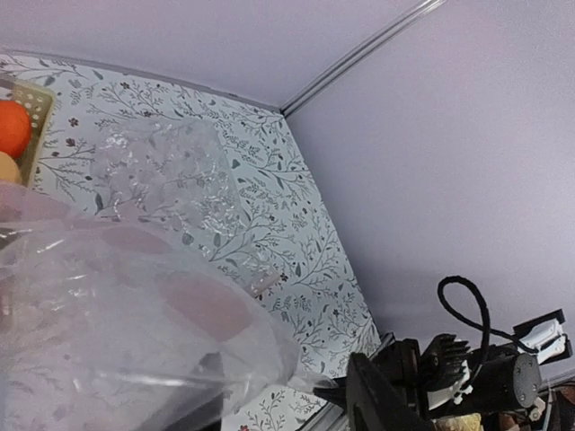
| dist the surface at (192, 181) to the surface at (276, 30) | 38.9 cm |
| closer one (the surface at (350, 282), the surface at (192, 181)) | the surface at (192, 181) |
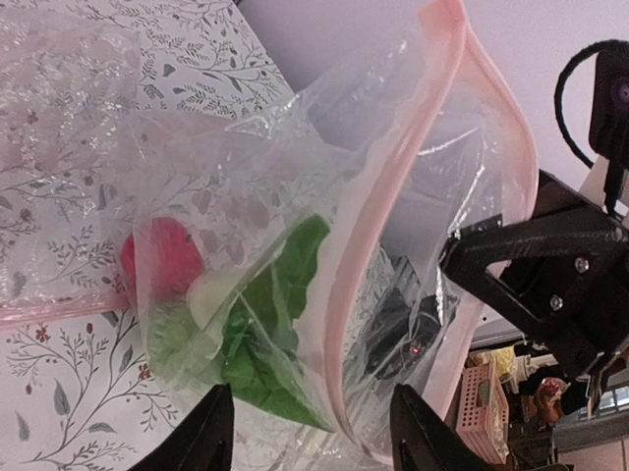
| dist the surface at (285, 444) to the surface at (566, 374) | 34.1 cm |
| closer one (the surface at (566, 374), the surface at (164, 56)) | the surface at (566, 374) |
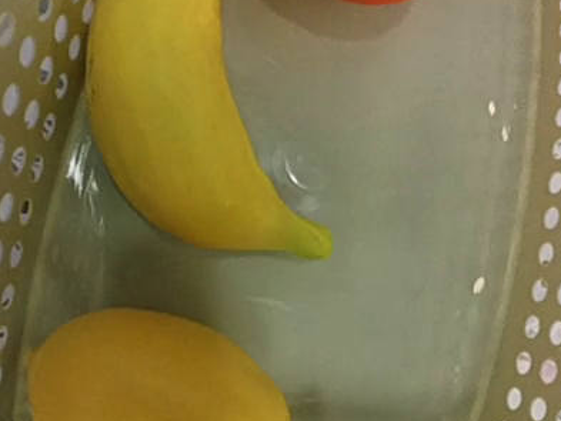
| dist the surface at (426, 77) to the surface at (106, 311) | 15.3 cm |
| closer one (the surface at (246, 179), the surface at (508, 112)) | the surface at (246, 179) |
